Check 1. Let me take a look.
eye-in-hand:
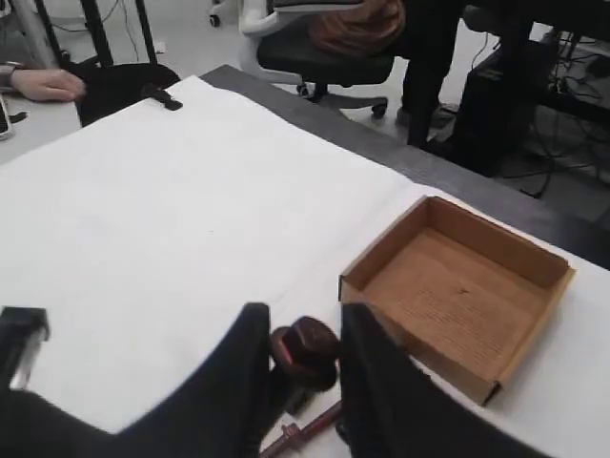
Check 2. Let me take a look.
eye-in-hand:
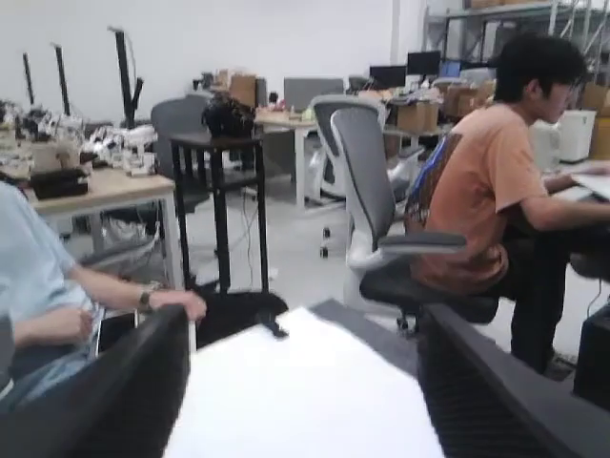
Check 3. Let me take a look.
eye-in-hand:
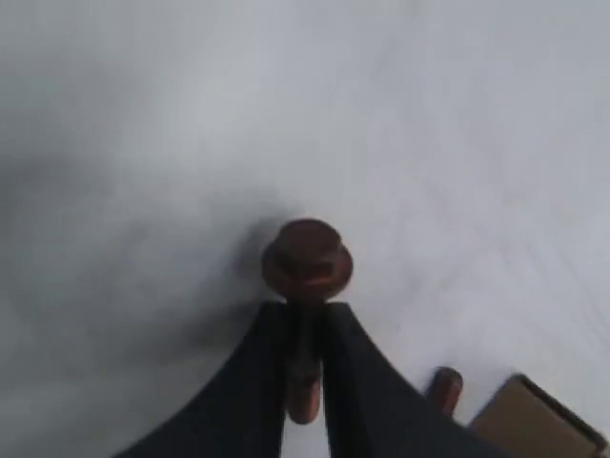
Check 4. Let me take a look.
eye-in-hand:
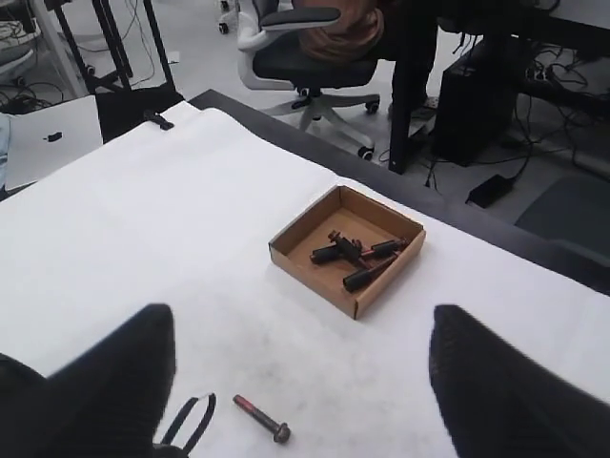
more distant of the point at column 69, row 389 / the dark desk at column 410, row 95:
The dark desk at column 410, row 95.
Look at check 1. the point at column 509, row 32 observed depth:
138.3 cm.
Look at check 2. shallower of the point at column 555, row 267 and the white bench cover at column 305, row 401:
The white bench cover at column 305, row 401.
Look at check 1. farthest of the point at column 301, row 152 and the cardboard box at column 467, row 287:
The point at column 301, row 152.
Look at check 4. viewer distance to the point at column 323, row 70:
167.2 cm.
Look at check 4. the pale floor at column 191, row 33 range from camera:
291.6 cm.
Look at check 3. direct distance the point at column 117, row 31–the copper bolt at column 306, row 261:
5.5 cm.
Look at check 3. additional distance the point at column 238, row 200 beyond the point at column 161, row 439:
5.0 cm.
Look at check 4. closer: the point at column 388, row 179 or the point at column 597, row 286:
The point at column 597, row 286.
